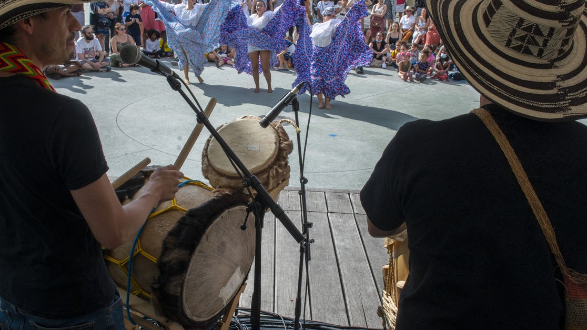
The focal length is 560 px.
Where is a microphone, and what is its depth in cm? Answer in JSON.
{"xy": [144, 61], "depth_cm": 146.0}
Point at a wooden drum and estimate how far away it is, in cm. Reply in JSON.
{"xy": [188, 253], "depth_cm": 148.3}
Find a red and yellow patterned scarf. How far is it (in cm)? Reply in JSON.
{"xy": [11, 63], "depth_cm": 112.2}
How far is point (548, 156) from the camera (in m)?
1.059
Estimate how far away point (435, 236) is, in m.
1.107
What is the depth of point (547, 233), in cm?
105.7
